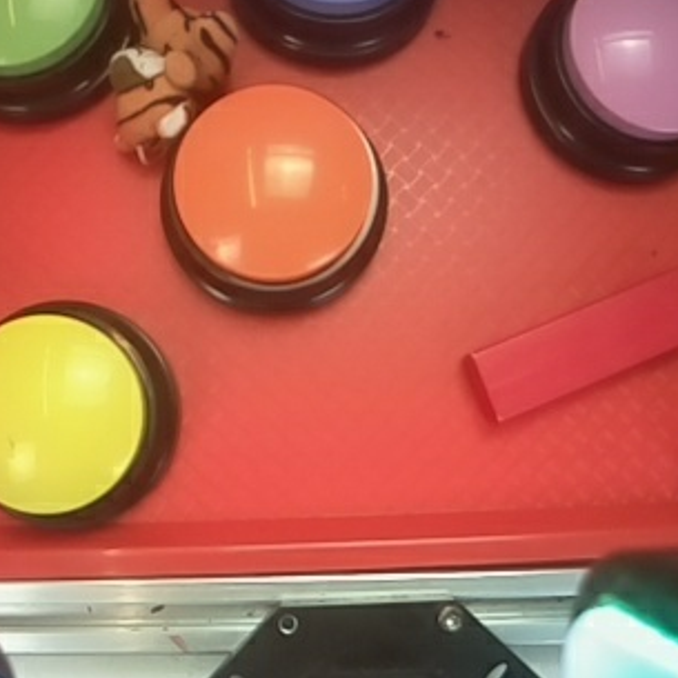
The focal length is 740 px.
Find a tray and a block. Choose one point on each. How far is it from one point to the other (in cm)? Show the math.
Tray: pixel (303, 516), depth ~ 29.3 cm
Block: pixel (587, 350), depth ~ 28.4 cm
Gap across the image ~ 12.9 cm
Depth gap = 29.3 - 28.4 = 0.9 cm
Distance = sqrt(gap across the image**2 + depth gap**2) = sqrt(12.9**2 + 0.9**2) = 12.9 cm
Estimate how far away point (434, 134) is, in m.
0.301
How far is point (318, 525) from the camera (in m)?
0.290
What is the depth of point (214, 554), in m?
0.281
